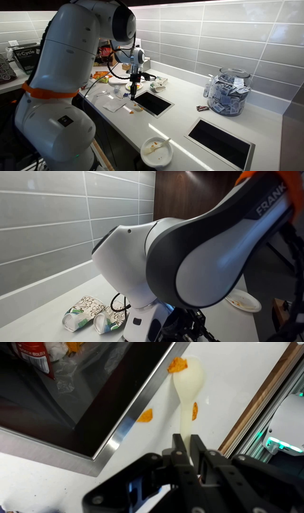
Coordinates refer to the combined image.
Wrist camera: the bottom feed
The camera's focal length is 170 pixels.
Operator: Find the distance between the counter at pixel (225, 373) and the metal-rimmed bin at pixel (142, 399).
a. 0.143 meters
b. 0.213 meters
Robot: a
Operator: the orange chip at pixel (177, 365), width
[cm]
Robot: 1.5 centimeters
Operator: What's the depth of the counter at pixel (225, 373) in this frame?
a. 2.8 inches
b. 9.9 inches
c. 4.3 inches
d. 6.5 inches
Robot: b
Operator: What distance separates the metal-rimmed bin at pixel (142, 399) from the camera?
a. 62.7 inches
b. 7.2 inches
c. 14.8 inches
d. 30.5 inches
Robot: b
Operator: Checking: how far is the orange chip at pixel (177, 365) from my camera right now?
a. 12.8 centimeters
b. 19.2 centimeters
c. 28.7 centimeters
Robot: b
